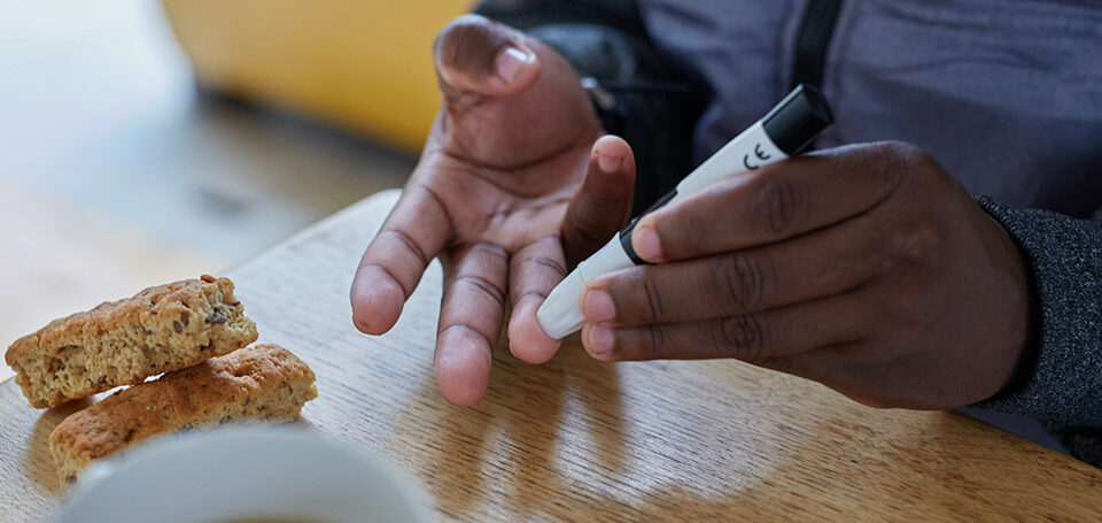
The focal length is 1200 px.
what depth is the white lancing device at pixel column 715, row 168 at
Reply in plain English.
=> From the lens, the white lancing device at pixel column 715, row 168 is about 33.0 cm away.
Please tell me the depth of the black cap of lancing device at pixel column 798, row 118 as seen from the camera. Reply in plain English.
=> The camera is separated from the black cap of lancing device at pixel column 798, row 118 by 30.4 cm.
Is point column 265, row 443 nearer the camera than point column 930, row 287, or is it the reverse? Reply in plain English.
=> Out of point column 265, row 443 and point column 930, row 287, closest to the camera is point column 265, row 443.
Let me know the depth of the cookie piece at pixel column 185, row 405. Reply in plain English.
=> The cookie piece at pixel column 185, row 405 is at a depth of 34.6 cm.
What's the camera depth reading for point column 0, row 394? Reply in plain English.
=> The depth at point column 0, row 394 is 37.2 cm.
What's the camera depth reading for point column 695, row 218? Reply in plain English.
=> The distance from the camera to point column 695, row 218 comes out to 32.8 cm.
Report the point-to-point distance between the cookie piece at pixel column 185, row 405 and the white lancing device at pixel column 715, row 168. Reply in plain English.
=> The distance of the cookie piece at pixel column 185, row 405 from the white lancing device at pixel column 715, row 168 is about 16.6 cm.
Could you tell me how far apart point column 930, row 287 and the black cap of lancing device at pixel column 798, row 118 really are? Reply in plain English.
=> The 3D distance between point column 930, row 287 and the black cap of lancing device at pixel column 798, row 118 comes to 6.7 cm.
